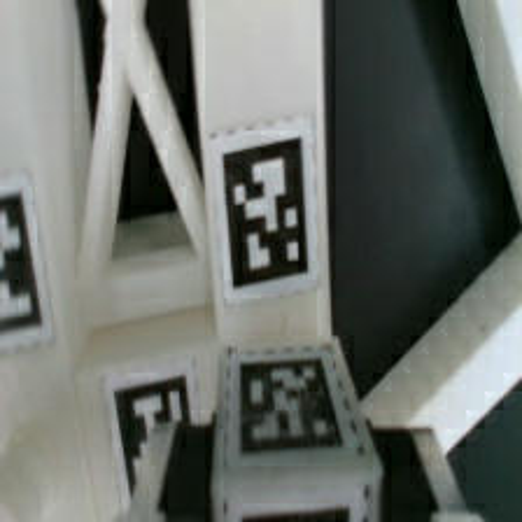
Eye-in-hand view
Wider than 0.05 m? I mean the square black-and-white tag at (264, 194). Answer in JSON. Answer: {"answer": false}
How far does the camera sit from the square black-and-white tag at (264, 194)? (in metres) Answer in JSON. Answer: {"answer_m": 0.091}
